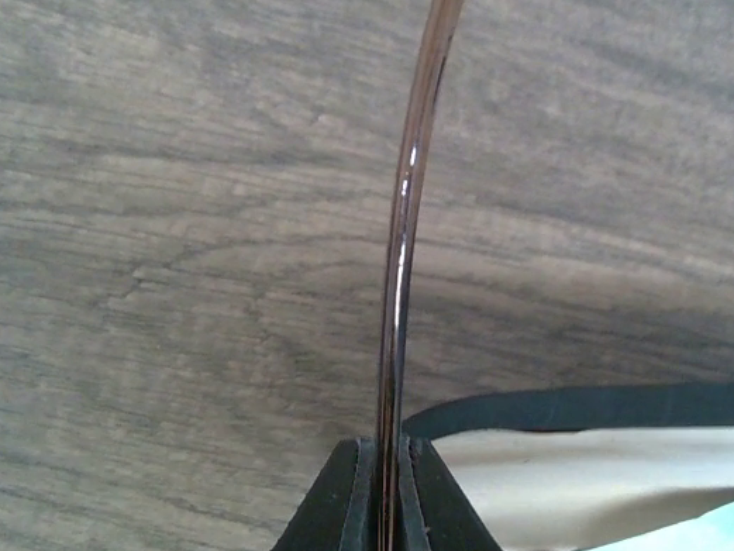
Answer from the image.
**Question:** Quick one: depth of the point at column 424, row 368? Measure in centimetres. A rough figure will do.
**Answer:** 16 centimetres.

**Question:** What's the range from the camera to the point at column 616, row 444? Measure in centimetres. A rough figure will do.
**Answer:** 15 centimetres.

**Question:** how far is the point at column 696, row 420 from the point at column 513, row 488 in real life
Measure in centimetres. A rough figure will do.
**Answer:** 6 centimetres.

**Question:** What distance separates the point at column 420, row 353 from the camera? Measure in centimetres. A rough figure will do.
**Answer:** 16 centimetres.

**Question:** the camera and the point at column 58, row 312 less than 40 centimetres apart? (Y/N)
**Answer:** Y.

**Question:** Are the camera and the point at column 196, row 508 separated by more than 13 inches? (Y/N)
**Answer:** N.

